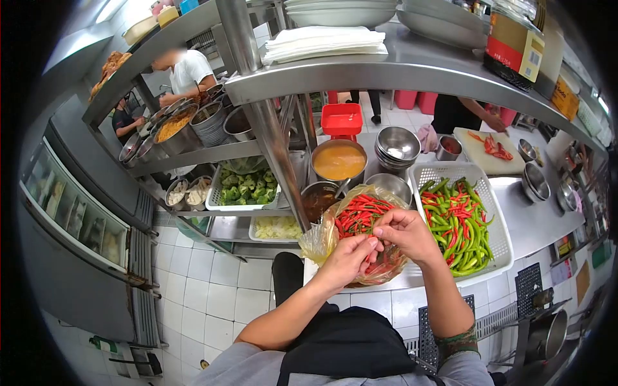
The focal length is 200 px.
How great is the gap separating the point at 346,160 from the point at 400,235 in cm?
44.1

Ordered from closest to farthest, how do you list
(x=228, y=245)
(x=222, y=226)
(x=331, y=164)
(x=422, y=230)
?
1. (x=422, y=230)
2. (x=331, y=164)
3. (x=222, y=226)
4. (x=228, y=245)

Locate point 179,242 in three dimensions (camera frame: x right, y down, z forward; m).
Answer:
(-1.380, 0.455, 1.518)

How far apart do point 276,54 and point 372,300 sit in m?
1.401

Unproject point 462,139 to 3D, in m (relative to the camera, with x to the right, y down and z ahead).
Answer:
(0.704, -0.280, 0.775)

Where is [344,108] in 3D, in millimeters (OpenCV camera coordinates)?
(87, -331, 701)

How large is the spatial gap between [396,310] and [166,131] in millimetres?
1584

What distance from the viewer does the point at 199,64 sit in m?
0.743

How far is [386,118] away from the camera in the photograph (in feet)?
7.102

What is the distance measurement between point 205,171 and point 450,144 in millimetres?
1172

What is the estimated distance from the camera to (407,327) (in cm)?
111.7

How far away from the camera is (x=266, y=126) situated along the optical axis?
265mm

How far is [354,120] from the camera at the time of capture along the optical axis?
28.00 inches

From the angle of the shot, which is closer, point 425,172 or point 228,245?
point 425,172

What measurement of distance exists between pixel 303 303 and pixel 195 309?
62.64 inches

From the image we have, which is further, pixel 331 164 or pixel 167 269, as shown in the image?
pixel 167 269

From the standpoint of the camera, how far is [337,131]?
0.689m

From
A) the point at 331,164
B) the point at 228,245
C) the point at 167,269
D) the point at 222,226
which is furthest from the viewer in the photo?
the point at 167,269

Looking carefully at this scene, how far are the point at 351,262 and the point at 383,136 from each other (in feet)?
1.805

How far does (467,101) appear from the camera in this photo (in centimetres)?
71.0

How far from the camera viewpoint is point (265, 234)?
93.9 centimetres

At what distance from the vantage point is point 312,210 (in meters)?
0.622
